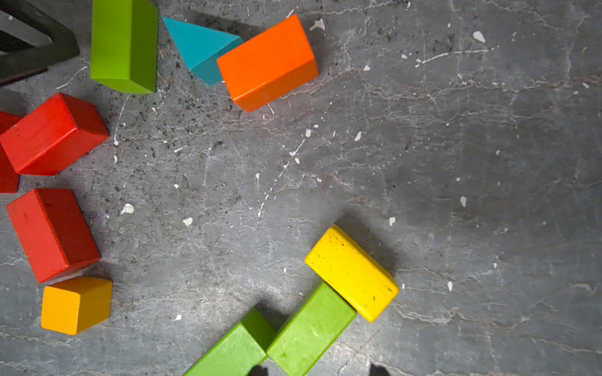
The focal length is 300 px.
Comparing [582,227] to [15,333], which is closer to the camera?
[582,227]

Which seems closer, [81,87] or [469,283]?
[469,283]

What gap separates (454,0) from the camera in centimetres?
20.6

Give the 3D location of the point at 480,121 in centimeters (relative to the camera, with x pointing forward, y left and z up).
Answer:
(20.0, -12.4, 4.2)

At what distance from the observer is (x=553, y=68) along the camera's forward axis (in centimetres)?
19.2

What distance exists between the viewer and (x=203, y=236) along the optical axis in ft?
0.778

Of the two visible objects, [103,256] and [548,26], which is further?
[103,256]

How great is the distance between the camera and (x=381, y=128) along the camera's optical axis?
213 millimetres

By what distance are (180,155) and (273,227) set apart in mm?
89

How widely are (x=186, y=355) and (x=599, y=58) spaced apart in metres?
0.355

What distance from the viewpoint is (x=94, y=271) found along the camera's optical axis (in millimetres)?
254

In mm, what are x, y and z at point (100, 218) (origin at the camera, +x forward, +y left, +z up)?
(254, 161, -24)

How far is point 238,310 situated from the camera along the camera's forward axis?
231 mm

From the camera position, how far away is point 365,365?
8.32 inches

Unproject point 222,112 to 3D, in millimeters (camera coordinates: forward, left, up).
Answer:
(236, 59, 52)

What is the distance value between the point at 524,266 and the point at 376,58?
0.560 ft

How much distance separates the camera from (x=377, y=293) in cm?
18.4

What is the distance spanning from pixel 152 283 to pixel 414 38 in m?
0.261

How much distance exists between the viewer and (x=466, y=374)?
0.647 feet

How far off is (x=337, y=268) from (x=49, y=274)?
20.8cm

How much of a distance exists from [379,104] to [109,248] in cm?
23.7
